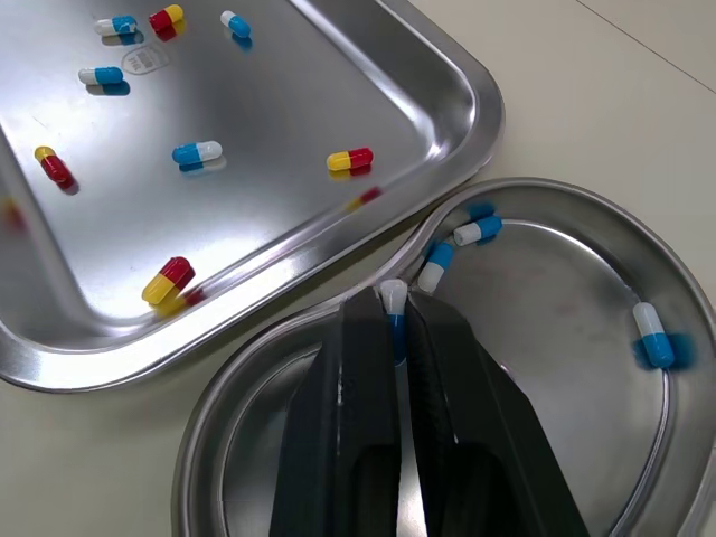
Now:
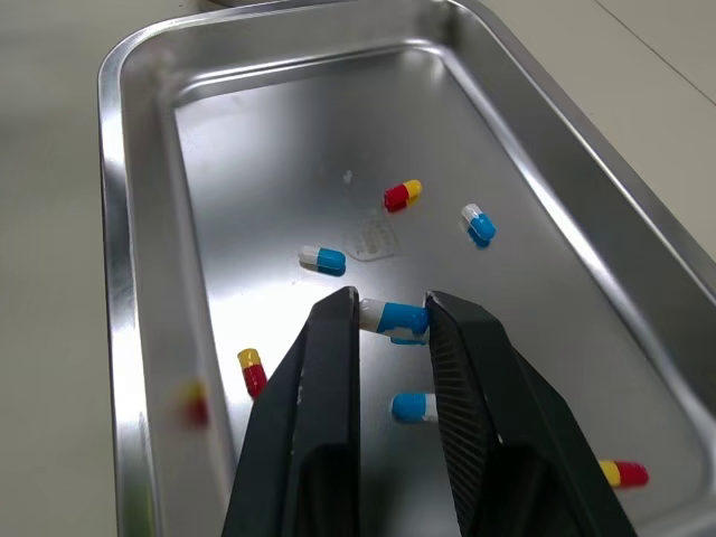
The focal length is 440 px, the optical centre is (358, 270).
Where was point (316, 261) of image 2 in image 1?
[95, 77]
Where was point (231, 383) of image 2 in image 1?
[32, 176]
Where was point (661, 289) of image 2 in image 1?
[375, 30]
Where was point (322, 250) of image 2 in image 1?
[98, 68]
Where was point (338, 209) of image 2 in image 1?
[113, 42]
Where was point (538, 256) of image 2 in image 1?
[292, 41]
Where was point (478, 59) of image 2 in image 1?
out of view
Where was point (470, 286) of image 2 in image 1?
[236, 74]
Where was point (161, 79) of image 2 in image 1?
out of view
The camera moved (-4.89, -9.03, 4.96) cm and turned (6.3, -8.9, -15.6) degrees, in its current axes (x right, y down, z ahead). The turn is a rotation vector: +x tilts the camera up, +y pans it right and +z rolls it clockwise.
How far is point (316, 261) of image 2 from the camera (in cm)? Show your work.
In image 1: (95, 77)
Lens distortion: small
Corrected for the turn = (95, 77) rotated by (-6.3, 8.9, 15.6) degrees = (236, 95)
Parallax in y = 95 - 261 = -166 px
Pixels from centre = 95 - 270 = -175 px
Depth = (focal length × move down - pixels from centre × move ahead) / parallax = (440 × (-9.03) - (-175) × 4.96) / (-166) = (-3973.2 - (-868)) / (-166) = -3105.2 / (-166) = 18.7 cm
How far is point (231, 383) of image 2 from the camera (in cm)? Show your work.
In image 1: (32, 176)
Lens distortion: small
Corrected for the turn = (32, 176) rotated by (-6.3, 8.9, 15.6) degrees = (159, 165)
Parallax in y = 165 - 383 = -218 px
Pixels from centre = 165 - 270 = -105 px
Depth = (focal length × move down - pixels from centre × move ahead) / parallax = (440 × (-9.03) - (-105) × 4.96) / (-218) = (-3973.2 - (-520.8)) / (-218) = -3452.4 / (-218) = 15.8 cm
